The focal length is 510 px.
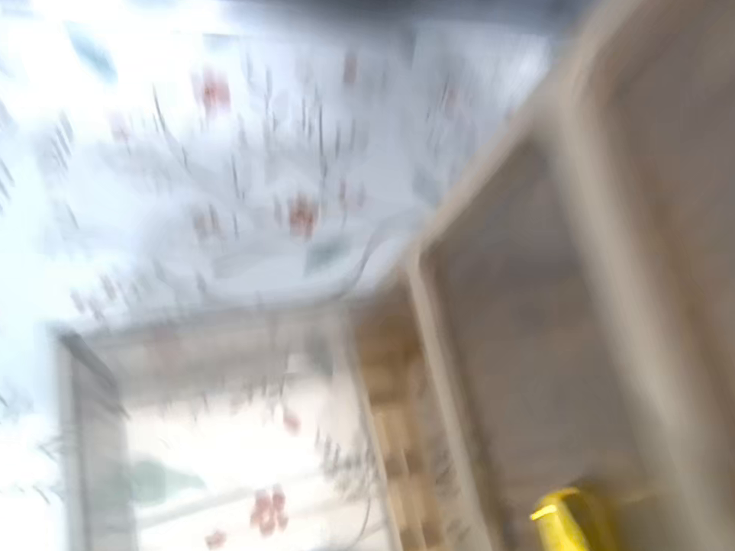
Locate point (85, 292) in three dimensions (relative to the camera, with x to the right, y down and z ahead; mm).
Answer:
(-120, 7, 213)

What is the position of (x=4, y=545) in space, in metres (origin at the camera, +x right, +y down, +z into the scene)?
(-0.134, 0.093, 0.171)

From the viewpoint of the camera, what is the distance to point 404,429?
9.28 inches

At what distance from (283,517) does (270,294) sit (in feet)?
0.308

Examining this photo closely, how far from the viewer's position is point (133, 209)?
9.19 inches

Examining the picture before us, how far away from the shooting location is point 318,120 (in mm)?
283

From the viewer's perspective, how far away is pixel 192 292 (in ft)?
0.747

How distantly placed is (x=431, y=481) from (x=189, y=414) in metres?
0.113

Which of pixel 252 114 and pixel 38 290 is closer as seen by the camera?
pixel 38 290

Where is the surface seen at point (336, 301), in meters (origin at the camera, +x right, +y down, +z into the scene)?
(-0.015, 0.013, 0.248)

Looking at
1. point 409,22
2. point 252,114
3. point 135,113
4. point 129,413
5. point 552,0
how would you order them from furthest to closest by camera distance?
1. point 552,0
2. point 409,22
3. point 252,114
4. point 135,113
5. point 129,413

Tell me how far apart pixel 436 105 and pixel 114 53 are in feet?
0.563

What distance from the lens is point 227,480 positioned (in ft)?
0.667

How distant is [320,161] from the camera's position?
0.274 m

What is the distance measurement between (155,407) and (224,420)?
0.095 ft

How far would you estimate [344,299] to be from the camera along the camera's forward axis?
250 millimetres

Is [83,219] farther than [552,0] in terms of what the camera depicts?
No

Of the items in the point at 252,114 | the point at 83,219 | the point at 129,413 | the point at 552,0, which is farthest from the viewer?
the point at 552,0

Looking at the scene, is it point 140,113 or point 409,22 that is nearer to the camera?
point 140,113

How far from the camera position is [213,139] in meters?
0.259

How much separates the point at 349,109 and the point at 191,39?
88mm

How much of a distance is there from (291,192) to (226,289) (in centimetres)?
5.9

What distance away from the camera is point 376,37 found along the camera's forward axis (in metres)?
0.317
